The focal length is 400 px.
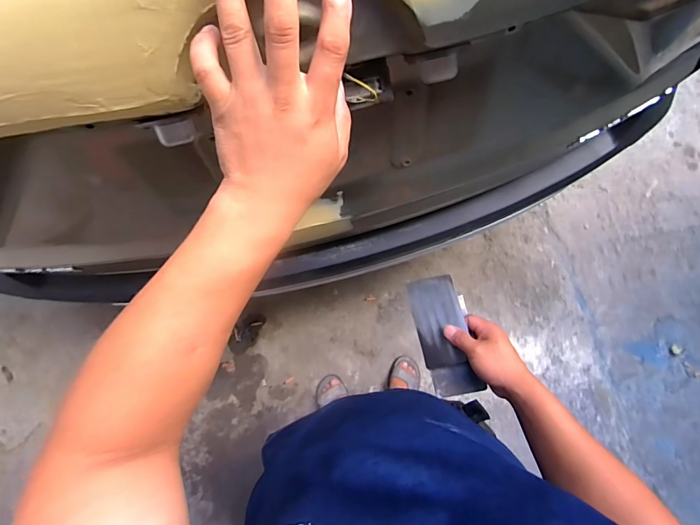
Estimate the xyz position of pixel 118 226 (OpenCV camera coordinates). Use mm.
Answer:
(-817, -126, 1399)

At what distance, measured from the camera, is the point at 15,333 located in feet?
5.145

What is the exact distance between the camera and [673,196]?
5.339 ft

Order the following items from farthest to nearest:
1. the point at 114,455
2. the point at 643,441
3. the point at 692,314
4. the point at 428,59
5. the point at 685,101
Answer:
the point at 685,101, the point at 692,314, the point at 643,441, the point at 428,59, the point at 114,455

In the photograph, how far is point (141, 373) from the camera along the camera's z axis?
26.4 centimetres

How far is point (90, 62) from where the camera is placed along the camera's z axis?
28.0 centimetres

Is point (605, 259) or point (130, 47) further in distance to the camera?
point (605, 259)

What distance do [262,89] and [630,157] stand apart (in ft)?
6.092

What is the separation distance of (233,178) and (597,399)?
1575mm

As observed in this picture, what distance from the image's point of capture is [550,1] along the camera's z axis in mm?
315

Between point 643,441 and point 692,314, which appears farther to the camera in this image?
point 692,314

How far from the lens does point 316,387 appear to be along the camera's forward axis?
140.8 centimetres

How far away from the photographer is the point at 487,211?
81.1 centimetres

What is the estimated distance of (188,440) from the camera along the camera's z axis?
1.391 metres

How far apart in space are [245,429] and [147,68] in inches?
52.76

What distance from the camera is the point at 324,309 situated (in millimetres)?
1493

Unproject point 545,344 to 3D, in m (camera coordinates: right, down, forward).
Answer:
(0.716, 0.301, 1.453)

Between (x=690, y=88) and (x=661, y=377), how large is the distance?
1.285m

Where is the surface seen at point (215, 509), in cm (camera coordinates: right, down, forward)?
(-44.4, 81.3, 130.8)

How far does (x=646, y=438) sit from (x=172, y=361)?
1.653m

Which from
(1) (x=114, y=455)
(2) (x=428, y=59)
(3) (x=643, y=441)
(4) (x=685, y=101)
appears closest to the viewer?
(1) (x=114, y=455)

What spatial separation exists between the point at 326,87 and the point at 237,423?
1.392 m

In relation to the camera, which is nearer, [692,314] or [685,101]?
[692,314]
